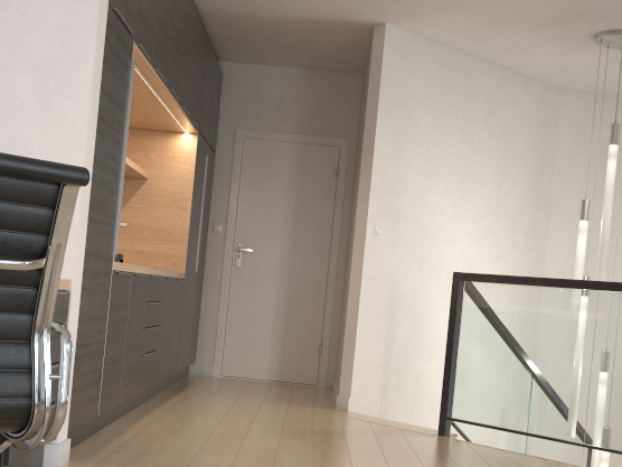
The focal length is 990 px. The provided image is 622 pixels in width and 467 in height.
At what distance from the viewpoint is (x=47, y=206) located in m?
2.00

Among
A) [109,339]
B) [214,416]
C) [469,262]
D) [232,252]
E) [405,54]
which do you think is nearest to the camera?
[109,339]

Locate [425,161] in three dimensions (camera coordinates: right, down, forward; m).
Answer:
(0.84, -0.52, 7.33)

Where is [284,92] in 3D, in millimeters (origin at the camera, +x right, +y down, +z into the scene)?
(-228, -1202, 8577)

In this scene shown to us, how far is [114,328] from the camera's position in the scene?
4823mm

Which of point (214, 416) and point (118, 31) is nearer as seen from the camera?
point (118, 31)

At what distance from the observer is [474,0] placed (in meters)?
6.32

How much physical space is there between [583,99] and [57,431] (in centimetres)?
725

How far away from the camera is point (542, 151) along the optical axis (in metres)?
8.39

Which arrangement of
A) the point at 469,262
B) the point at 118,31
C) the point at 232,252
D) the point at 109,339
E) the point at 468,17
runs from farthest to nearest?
the point at 232,252 > the point at 469,262 > the point at 468,17 > the point at 109,339 > the point at 118,31

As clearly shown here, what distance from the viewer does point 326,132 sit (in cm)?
855

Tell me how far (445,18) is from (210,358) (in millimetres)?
3487

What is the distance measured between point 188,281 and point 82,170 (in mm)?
5556

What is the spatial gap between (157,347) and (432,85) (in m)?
2.82

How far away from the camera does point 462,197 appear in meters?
7.65

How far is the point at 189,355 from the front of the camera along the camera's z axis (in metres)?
7.96

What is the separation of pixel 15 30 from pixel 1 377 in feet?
7.61

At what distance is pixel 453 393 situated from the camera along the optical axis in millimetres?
6040

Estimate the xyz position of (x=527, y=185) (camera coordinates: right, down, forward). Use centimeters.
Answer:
(177, -39, 826)

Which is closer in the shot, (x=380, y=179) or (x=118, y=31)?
(x=118, y=31)

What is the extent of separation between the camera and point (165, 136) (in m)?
7.32

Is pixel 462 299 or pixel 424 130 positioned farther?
pixel 424 130

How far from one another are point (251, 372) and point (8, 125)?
4814mm
